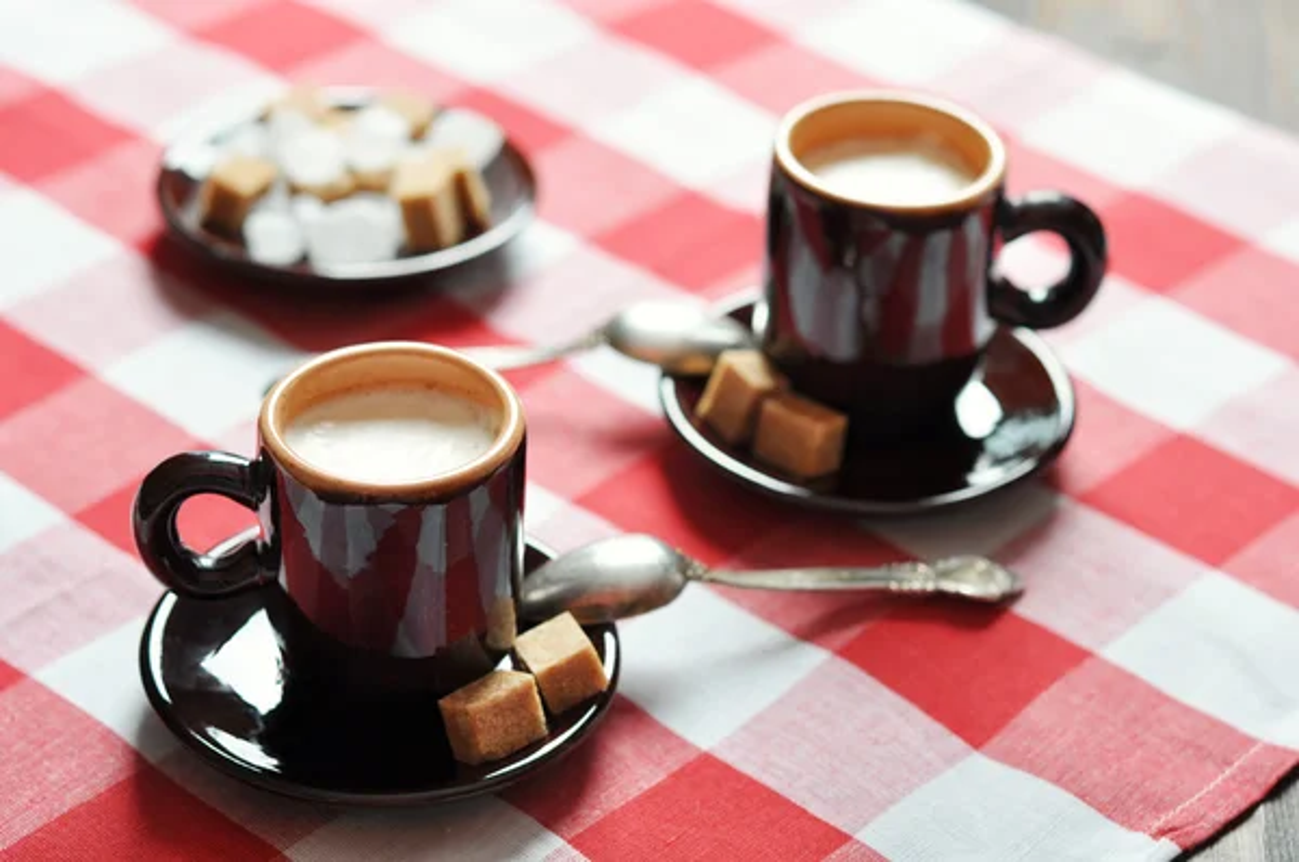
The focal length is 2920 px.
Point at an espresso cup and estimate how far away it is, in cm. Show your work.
Location: (364, 529)
Edge pixels: (139, 499), (520, 542)
Size in pixels = √((520 − 139)² + (542 − 499)²) = 383 px
True size ≈ 9.1 cm
Depth = focal length × true size ÷ size in pixels = 2920 × 9.1 ÷ 383 = 69.4 cm
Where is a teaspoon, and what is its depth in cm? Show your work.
Location: (674, 570)
Edge pixels: (527, 583), (1016, 575)
Size in pixels = √((1016 − 527)² + (583 − 575)²) = 489 px
True size ≈ 12.4 cm
Depth = focal length × true size ÷ size in pixels = 2920 × 12.4 ÷ 489 = 74.0 cm
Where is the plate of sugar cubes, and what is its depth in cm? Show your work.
Location: (345, 187)
Edge pixels: (159, 187), (535, 187)
Size in pixels = 535 − 159 = 376 px
True size ≈ 11.6 cm
Depth = focal length × true size ÷ size in pixels = 2920 × 11.6 ÷ 376 = 90.1 cm
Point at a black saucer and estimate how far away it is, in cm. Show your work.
Location: (310, 722)
Edge pixels: (141, 674), (579, 743)
Size in pixels = √((579 − 141)² + (743 − 674)²) = 443 px
True size ≈ 10.7 cm
Depth = focal length × true size ÷ size in pixels = 2920 × 10.7 ÷ 443 = 70.5 cm
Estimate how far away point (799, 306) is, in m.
0.802
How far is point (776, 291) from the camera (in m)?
0.808
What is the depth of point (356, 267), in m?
0.875
